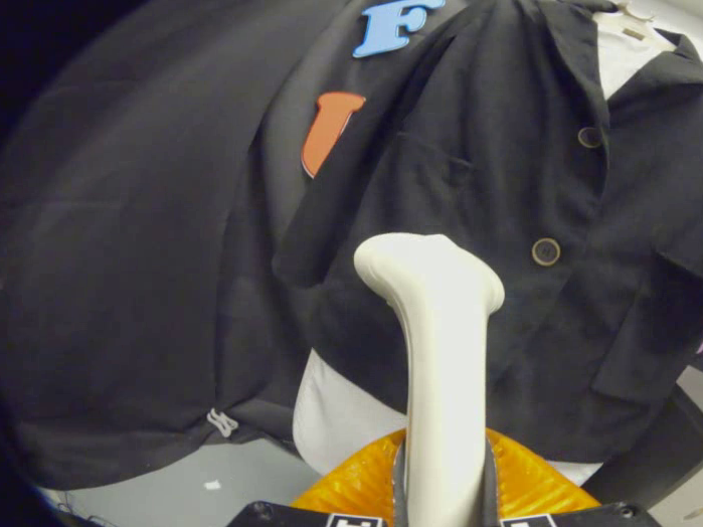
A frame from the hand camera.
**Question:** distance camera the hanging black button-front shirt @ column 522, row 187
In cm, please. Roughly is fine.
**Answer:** Approximately 24 cm.

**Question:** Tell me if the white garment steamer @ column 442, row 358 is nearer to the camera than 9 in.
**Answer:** Yes.

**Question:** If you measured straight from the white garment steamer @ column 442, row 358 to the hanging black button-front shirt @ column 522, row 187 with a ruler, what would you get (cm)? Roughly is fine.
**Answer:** Approximately 20 cm.

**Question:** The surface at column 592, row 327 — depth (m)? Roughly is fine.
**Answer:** Approximately 0.21 m.

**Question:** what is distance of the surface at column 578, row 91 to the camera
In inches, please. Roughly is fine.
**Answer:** Approximately 8 in.

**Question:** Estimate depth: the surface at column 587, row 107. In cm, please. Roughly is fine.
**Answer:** Approximately 21 cm.

